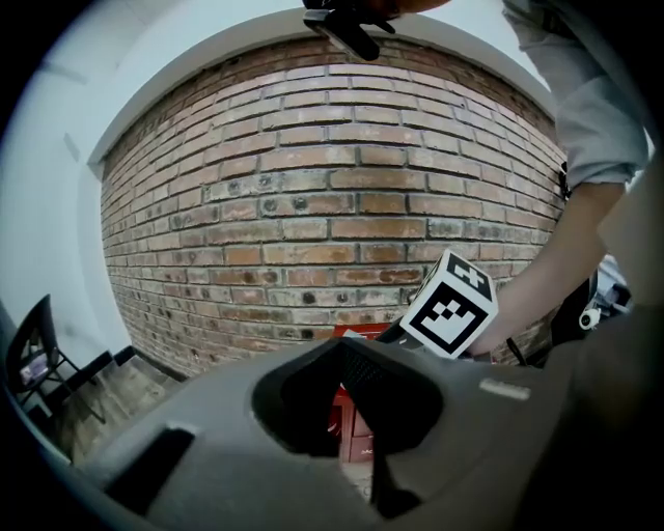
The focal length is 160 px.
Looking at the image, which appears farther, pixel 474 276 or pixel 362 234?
pixel 362 234

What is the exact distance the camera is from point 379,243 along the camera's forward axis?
0.368m

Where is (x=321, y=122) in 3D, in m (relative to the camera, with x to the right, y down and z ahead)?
(-0.036, -0.348, 0.308)

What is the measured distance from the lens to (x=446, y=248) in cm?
36.2

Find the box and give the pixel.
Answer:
(349, 428)

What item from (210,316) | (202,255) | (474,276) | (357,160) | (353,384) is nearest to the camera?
(353,384)

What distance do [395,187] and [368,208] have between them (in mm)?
86

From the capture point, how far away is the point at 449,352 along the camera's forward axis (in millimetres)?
113

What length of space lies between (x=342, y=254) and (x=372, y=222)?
0.344 feet

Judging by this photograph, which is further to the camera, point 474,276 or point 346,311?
point 346,311

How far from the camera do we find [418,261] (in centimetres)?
37.3

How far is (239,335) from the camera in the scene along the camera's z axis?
44.4 centimetres

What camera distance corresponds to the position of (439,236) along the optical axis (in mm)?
357

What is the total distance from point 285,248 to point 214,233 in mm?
225

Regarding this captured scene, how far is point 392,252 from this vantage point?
0.370 metres

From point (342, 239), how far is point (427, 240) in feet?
0.709

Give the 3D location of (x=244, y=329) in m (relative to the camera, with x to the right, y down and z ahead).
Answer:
(-0.290, 0.210, 0.436)

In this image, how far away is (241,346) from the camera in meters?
0.455
